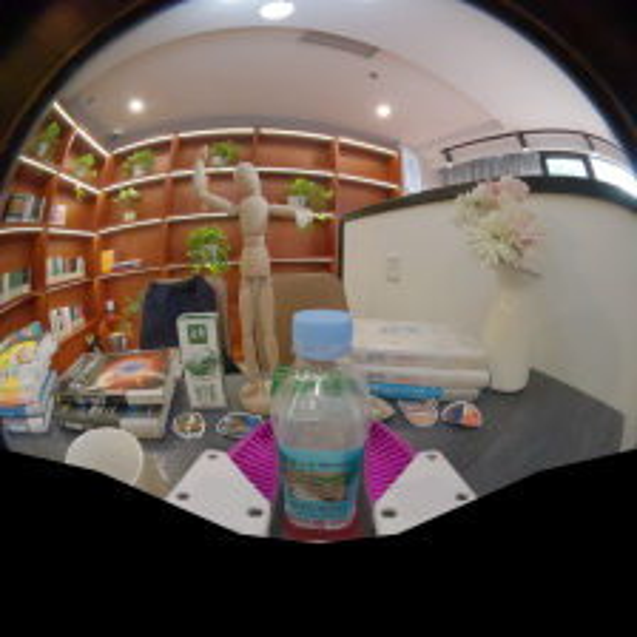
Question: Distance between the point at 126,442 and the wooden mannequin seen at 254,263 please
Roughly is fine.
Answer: 24 cm

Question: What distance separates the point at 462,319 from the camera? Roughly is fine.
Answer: 59 cm

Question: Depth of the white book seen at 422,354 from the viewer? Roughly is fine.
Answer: 32 cm

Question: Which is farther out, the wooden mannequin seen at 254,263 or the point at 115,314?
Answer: The point at 115,314

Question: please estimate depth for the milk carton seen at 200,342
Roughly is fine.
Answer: 29 cm

